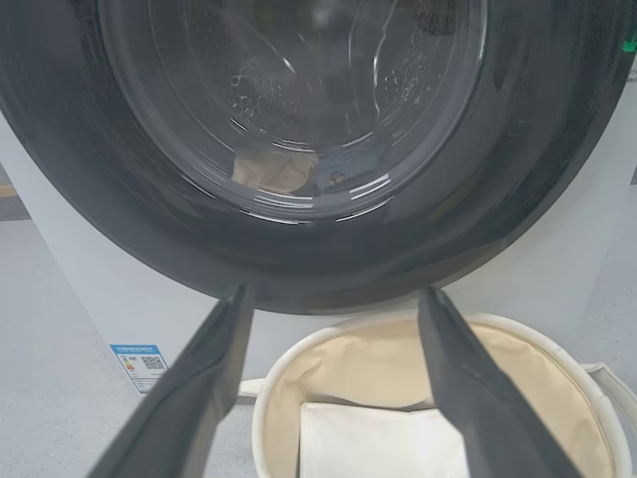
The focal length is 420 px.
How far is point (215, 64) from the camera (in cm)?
39.9
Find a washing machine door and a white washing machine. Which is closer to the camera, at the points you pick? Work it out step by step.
Washing machine door: at (555, 127), depth ~ 31.0 cm
White washing machine: at (90, 297), depth ~ 50.5 cm
Compare the depths: 31.0 < 50.5
Closer to the camera: washing machine door
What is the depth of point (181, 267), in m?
0.409
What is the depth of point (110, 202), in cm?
37.3
